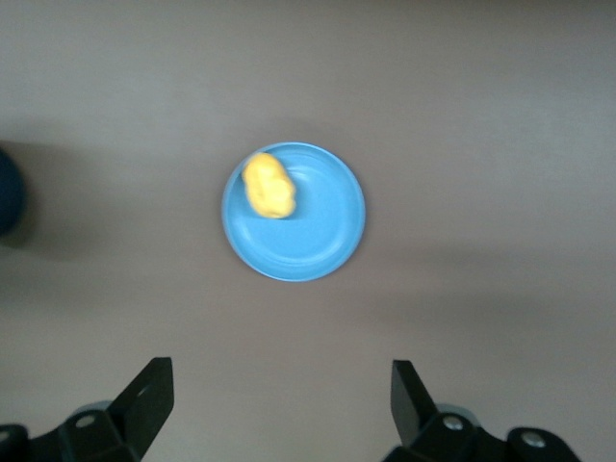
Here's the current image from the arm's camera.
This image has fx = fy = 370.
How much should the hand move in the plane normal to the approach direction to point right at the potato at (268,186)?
42 mm to the left; 82 mm up

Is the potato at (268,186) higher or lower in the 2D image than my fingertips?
Higher

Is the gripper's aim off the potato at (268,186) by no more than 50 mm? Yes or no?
No

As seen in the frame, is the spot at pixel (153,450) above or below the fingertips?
Below

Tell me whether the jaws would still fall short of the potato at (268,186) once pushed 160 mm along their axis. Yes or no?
Yes

